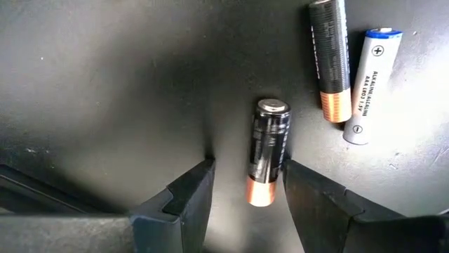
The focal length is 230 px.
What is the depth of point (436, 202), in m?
0.137
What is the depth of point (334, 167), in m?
0.118
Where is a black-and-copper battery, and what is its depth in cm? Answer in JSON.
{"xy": [271, 116], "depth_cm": 8.6}
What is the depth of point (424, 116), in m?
0.104
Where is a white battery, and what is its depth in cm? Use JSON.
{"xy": [382, 38], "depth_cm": 7.4}
